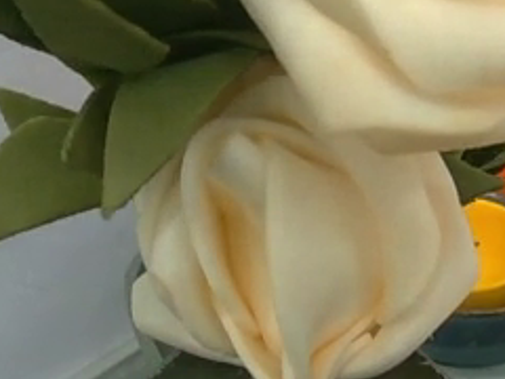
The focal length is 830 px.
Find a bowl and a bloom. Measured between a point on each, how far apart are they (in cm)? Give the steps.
Bowl: at (478, 337), depth: about 48.8 cm
Bloom: at (306, 253), depth: about 8.6 cm
Gap in the image plane: about 14.3 cm
Depth gap = 48.8 - 8.6 = 40.2 cm
Distance = sqrt(gap in the image plane^2 + depth gap^2) = sqrt(14.3^2 + 40.2^2) = 42.7 cm
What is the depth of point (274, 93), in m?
0.088
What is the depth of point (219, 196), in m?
0.089
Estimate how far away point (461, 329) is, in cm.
48.5
